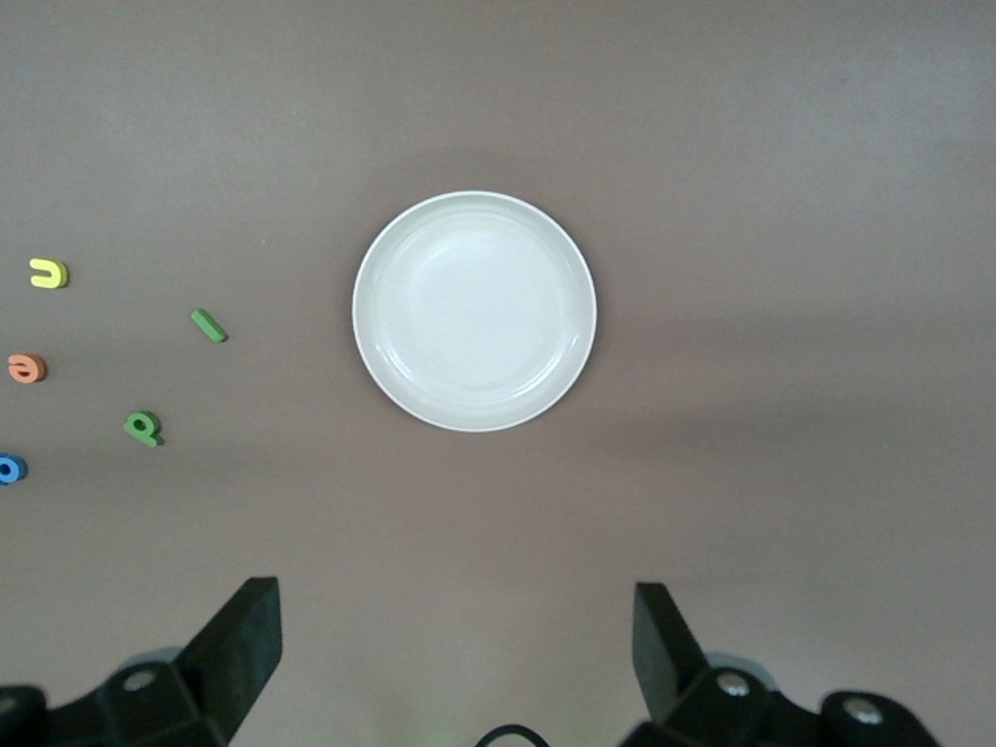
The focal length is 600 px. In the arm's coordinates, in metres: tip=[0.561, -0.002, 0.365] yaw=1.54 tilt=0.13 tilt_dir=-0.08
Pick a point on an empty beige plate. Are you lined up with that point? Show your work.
Empty beige plate: at (475, 312)
Where the gripper would land: (487, 343)
Gap right in the picture: about -0.010 m
Gap up in the picture: about 0.027 m
Picture right, in the arm's axes = (cos(yaw), sin(yaw)) = (cos(1.54), sin(1.54)) = (0.031, 1.000)
Picture up, in the arm's axes = (-sin(yaw), cos(yaw)) = (-1.000, 0.031)
Move = gap right * picture right + gap up * picture up = -0.010 * (0.031, 1.000) + 0.027 * (-1.000, 0.031) = (-0.027, -0.009) m
Target = tip + move = (0.561, -0.002) + (-0.027, -0.009) = (0.534, -0.011) m
Length of the move = sqrt((-0.027)^2 + (-0.009)^2) = 0.028 m
Lined up (within 0.02 m)? 0.028 >= 0.02, so no
